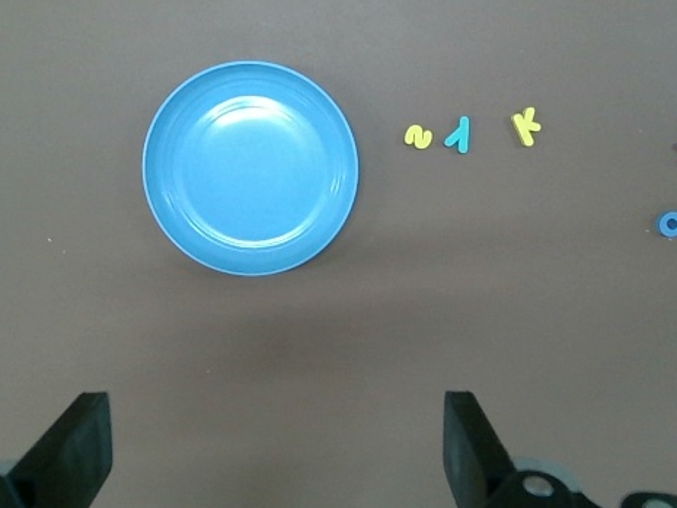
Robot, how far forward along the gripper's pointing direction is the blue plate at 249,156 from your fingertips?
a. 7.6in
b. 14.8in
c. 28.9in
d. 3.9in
b. 14.8in
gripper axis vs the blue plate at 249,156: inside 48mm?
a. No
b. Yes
a. No
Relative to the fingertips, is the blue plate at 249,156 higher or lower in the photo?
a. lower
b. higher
b. higher
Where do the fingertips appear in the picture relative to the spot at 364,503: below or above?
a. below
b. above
b. above
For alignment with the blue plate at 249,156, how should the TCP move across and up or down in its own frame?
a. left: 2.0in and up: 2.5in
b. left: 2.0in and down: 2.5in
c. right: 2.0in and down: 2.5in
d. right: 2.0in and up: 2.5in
a. left: 2.0in and up: 2.5in
